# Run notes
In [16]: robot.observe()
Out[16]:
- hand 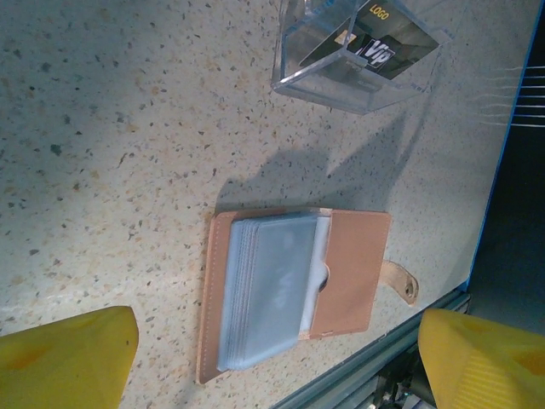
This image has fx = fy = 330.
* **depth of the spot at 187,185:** 17 cm
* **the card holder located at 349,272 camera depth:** 26 cm
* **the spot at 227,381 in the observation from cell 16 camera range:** 22 cm
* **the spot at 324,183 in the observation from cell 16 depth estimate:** 25 cm
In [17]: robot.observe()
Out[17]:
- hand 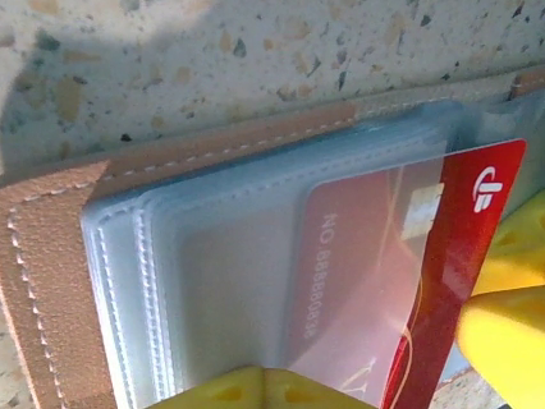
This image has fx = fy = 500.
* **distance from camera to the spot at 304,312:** 9 cm
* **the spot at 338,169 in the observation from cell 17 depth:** 8 cm
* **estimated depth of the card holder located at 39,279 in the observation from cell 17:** 7 cm
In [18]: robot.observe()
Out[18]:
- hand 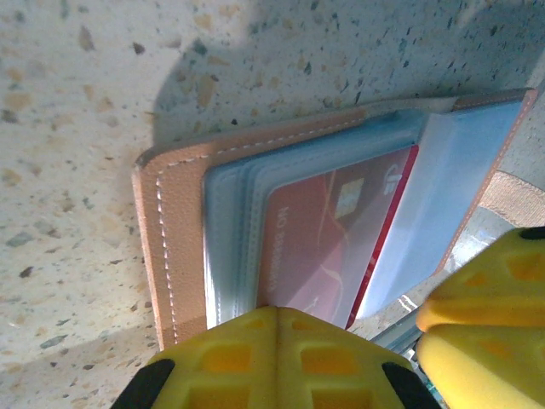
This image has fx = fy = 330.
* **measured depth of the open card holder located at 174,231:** 7 cm
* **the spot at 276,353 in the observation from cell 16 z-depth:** 23 cm
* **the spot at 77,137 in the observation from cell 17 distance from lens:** 6 cm
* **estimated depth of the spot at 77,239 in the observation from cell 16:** 14 cm
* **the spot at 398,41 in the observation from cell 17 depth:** 9 cm
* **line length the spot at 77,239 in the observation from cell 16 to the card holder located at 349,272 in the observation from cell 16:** 19 cm
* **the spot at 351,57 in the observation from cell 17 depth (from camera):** 8 cm
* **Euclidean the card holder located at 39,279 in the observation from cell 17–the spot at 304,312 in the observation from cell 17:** 4 cm
